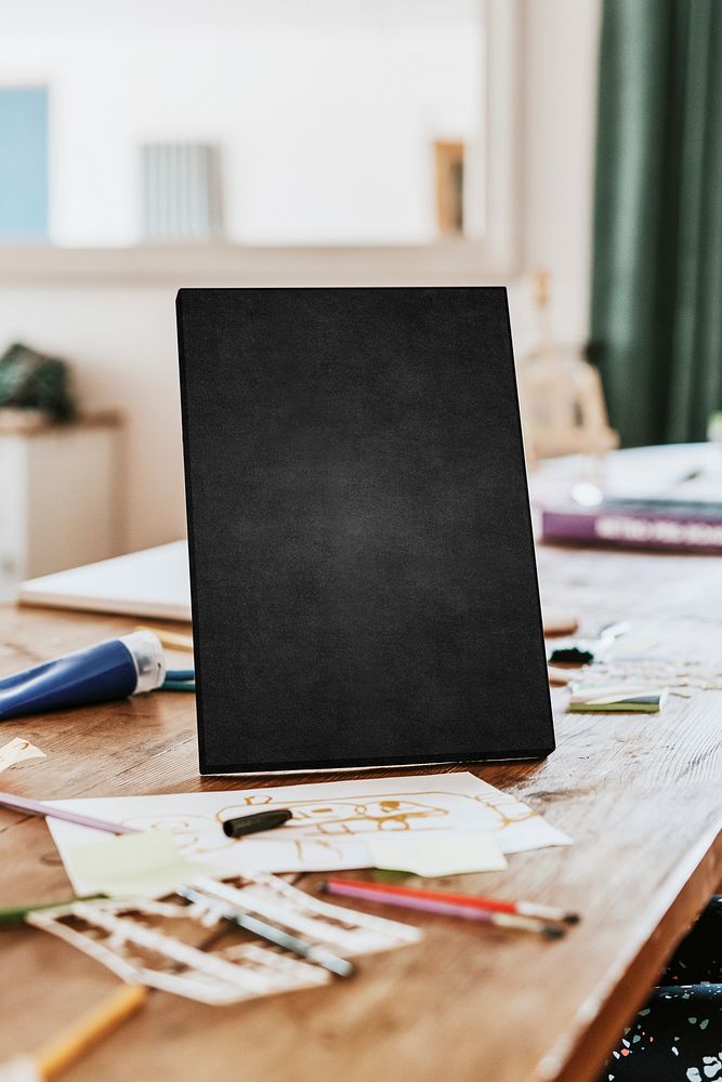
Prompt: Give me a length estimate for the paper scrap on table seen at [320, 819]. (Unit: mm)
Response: 294

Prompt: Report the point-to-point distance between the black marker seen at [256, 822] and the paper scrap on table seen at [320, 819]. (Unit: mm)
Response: 45

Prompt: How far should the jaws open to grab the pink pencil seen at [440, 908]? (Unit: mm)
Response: 7

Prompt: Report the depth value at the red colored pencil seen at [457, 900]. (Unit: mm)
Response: 957

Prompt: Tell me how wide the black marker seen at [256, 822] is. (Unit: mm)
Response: 10

